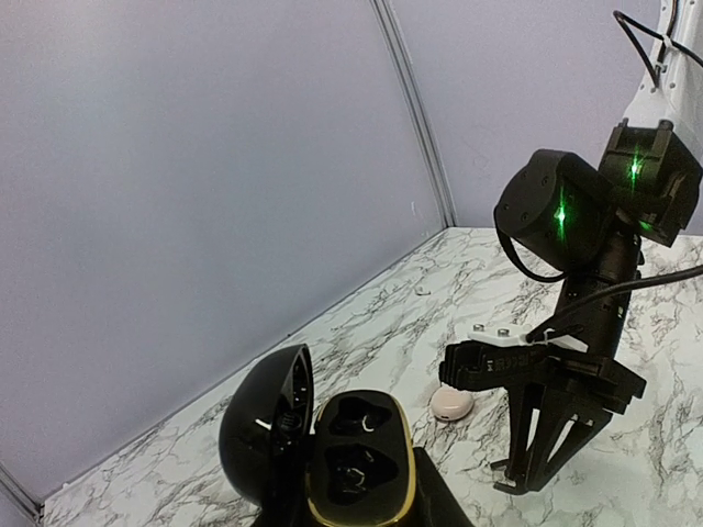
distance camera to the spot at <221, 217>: 0.63m
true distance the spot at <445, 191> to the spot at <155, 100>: 0.74m
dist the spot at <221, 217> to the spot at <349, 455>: 0.62m
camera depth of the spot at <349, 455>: 0.08m
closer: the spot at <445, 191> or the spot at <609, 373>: the spot at <609, 373>
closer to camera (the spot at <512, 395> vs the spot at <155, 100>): the spot at <512, 395>
